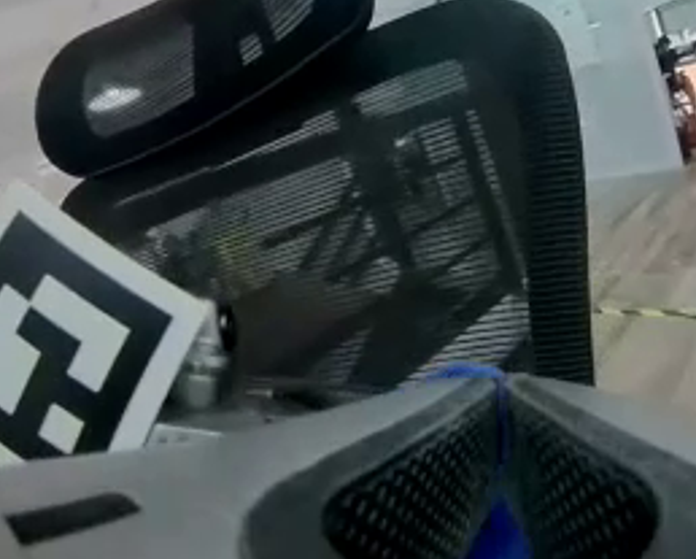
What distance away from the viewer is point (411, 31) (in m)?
0.23

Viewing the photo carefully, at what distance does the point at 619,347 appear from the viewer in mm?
1260

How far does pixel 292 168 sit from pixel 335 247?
0.07m

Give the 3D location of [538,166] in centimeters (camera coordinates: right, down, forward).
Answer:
(10.2, -6.1, 20.1)

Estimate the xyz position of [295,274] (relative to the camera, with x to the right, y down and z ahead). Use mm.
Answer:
(-39, -4, 317)

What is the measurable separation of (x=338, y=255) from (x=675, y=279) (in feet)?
5.67

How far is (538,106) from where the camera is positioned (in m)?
0.19

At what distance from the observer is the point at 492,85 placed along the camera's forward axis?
8.38 inches

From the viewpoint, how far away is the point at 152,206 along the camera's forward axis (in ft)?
1.23

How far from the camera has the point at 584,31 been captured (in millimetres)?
2458

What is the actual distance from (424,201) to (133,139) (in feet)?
0.88

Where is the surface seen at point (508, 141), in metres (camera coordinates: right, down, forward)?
(0.091, -0.079, 0.216)

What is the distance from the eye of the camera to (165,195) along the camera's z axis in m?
0.37

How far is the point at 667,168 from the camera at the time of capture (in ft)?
8.04

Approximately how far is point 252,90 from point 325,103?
0.192 feet

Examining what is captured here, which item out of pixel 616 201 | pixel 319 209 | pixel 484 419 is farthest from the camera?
pixel 616 201

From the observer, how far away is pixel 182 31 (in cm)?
32.3

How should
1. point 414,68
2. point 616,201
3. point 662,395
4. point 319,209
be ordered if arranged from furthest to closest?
point 616,201, point 662,395, point 319,209, point 414,68

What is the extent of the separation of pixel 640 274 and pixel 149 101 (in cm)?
191.3

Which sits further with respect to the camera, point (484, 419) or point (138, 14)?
point (138, 14)

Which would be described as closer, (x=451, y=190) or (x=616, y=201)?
(x=451, y=190)

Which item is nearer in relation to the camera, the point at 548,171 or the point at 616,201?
the point at 548,171

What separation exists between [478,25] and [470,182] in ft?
0.32
